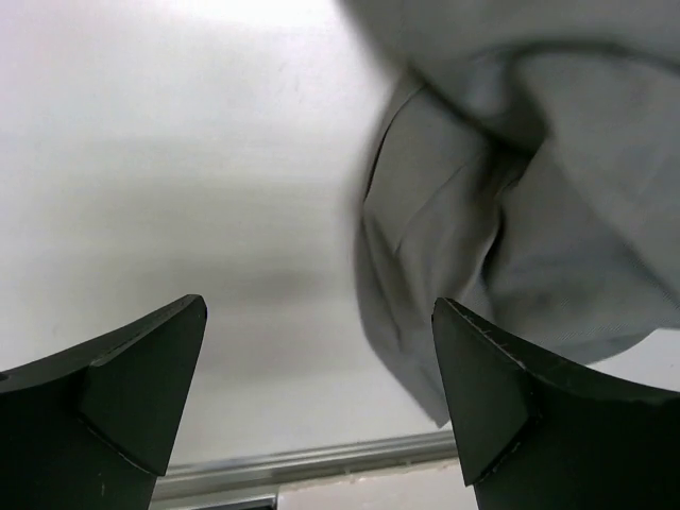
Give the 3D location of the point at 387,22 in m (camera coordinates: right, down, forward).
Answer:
(0.027, -0.116, 0.204)

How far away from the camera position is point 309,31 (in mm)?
206

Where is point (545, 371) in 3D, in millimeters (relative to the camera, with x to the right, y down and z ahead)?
(41, 22, 80)

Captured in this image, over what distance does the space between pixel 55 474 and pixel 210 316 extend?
183mm

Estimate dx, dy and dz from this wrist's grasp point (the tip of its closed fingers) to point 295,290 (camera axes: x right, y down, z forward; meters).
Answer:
(-0.017, 0.003, 0.111)

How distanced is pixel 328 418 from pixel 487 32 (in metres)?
0.259

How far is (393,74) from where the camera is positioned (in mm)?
223

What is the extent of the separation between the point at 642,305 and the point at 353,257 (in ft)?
0.483

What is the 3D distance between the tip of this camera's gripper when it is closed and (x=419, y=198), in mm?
98

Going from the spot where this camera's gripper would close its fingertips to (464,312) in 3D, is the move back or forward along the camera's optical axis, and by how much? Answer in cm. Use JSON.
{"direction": "back", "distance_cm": 2.6}

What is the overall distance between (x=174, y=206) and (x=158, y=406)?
0.136 m

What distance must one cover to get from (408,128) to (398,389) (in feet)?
0.624

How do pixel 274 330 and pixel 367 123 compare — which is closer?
pixel 367 123

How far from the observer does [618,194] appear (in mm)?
161

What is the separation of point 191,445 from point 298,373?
91mm

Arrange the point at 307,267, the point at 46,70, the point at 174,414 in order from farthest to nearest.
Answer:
the point at 307,267
the point at 46,70
the point at 174,414

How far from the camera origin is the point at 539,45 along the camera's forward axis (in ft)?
0.529

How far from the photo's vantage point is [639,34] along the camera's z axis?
14.9 cm

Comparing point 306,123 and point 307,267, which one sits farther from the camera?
point 307,267

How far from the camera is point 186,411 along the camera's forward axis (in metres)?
0.277

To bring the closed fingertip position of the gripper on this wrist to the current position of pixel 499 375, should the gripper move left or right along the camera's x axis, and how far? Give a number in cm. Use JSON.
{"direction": "right", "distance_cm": 4.2}

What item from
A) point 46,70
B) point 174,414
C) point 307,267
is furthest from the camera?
point 307,267

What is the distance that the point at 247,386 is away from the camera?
11.01 inches

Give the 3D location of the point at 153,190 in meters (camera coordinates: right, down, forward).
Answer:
(-0.094, -0.036, 0.218)

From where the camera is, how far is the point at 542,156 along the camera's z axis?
0.171 metres

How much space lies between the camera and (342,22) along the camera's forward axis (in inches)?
8.16

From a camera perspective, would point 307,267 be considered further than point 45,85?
Yes
